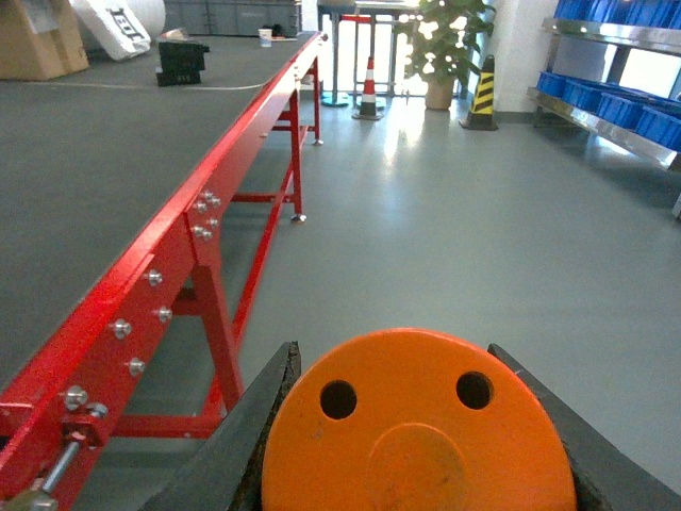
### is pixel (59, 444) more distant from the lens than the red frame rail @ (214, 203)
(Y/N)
N

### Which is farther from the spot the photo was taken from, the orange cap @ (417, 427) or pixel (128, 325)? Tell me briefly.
I'd go with pixel (128, 325).

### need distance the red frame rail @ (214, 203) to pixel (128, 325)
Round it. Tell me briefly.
Approximately 15 inches.

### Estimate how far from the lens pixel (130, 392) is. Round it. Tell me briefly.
Roughly 18 inches.

